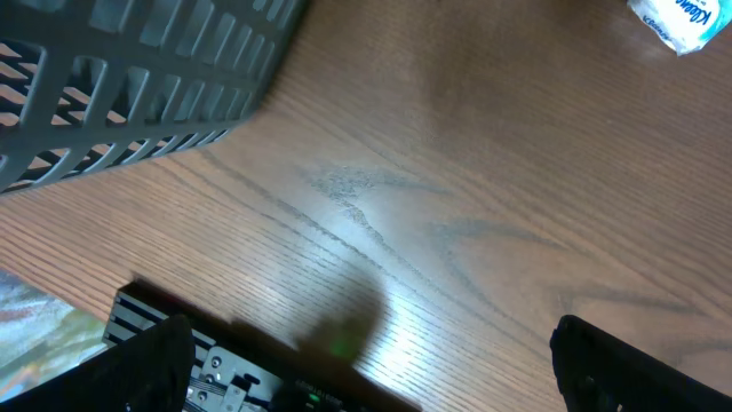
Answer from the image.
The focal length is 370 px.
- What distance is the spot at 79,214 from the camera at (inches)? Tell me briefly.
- 13.8 inches, roughly.
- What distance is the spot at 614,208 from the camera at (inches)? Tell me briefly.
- 11.3 inches, roughly.
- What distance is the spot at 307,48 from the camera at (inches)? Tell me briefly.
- 11.6 inches, roughly.
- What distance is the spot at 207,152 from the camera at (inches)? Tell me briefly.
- 12.7 inches, roughly.
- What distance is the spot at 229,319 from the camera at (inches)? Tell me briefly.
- 13.7 inches, roughly.
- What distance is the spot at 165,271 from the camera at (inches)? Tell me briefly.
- 13.7 inches, roughly.
